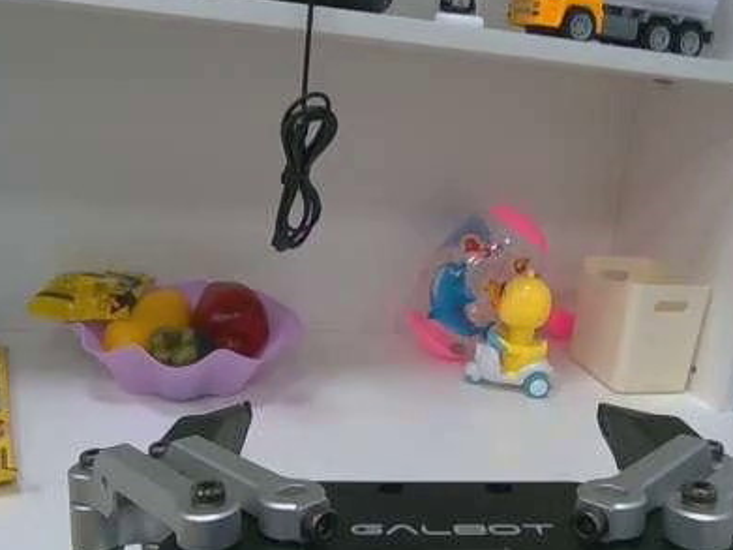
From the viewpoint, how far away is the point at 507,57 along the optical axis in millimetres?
593

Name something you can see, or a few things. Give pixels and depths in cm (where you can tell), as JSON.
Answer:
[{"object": "fruit bowl", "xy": [184, 329]}, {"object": "beige box", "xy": [638, 325], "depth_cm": 73.7}, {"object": "duck toy", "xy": [510, 329], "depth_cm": 73.2}]

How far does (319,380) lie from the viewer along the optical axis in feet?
2.40

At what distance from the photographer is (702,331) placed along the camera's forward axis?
0.77 m

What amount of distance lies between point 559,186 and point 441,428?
37.9cm

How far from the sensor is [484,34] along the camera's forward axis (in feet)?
1.87

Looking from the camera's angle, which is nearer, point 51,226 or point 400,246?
point 51,226

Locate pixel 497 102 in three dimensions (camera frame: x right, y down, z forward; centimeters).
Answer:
(15.2, -19.9, 83.7)

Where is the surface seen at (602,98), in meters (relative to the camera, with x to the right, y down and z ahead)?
(0.284, -0.212, 0.866)

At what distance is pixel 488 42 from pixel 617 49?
0.12 meters

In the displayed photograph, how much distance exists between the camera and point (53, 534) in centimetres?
47.0

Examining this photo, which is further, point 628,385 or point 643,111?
point 643,111

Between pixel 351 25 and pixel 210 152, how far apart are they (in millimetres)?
282

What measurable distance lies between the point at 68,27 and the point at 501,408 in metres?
0.55

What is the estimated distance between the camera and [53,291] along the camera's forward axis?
68.6cm

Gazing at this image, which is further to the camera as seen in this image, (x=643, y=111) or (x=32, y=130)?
(x=643, y=111)

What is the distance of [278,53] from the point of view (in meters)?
0.76

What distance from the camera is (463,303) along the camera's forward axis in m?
0.76
